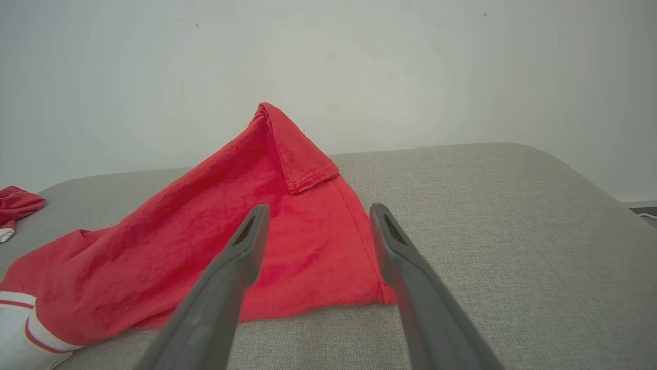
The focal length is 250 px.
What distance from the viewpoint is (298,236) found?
27.6 cm

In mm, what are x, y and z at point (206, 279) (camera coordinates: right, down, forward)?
(-34, 26, 69)

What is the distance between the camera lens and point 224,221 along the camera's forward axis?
273 mm

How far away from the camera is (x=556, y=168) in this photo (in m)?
0.364

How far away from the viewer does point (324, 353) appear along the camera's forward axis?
0.607 ft

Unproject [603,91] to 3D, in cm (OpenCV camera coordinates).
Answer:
(57.7, -19.4, 49.3)

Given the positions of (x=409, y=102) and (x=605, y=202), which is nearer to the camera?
(x=605, y=202)

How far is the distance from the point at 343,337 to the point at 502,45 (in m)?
0.585

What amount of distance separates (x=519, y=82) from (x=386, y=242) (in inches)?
24.00

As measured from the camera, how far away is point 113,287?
210 millimetres

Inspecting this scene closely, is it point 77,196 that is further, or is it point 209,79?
point 209,79

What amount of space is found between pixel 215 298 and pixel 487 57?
0.620 meters

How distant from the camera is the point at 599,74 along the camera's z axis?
0.478m

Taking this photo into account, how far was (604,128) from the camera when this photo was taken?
0.532 metres

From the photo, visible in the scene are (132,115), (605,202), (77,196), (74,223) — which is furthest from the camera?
(132,115)

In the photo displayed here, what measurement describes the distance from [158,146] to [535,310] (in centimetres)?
77.9

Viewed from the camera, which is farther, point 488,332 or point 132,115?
point 132,115

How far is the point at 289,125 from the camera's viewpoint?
1.103 ft

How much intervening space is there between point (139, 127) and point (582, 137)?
41.66 inches

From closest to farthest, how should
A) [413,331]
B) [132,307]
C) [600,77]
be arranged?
1. [413,331]
2. [132,307]
3. [600,77]

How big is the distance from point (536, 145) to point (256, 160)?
628mm

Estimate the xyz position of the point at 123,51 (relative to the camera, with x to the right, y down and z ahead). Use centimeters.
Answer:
(-44.9, -29.2, 53.4)

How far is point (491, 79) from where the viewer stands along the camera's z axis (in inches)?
20.14
